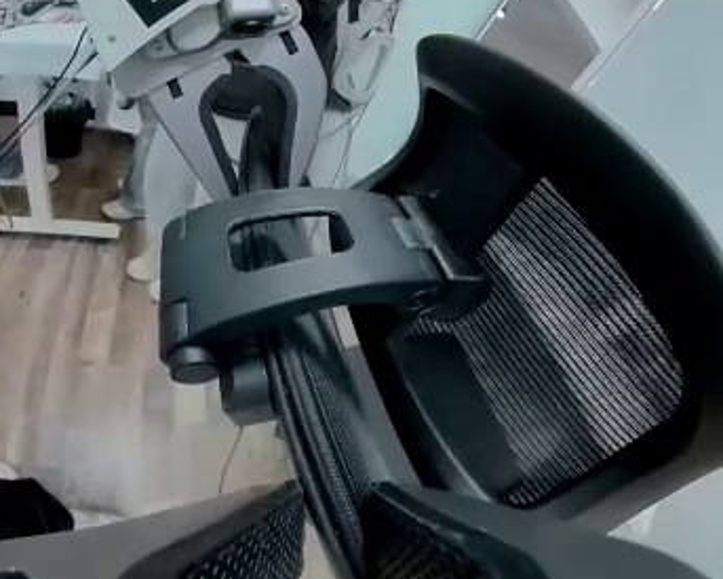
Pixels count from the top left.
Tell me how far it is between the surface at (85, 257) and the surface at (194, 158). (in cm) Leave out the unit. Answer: 115.4
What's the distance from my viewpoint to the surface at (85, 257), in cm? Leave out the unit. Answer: 91.4
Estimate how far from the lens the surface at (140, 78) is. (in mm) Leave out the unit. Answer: 134
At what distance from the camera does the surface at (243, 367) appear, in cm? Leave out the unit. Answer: 11.5
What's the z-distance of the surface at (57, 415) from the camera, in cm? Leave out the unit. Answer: 59.3
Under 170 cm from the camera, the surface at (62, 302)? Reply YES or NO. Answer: YES.
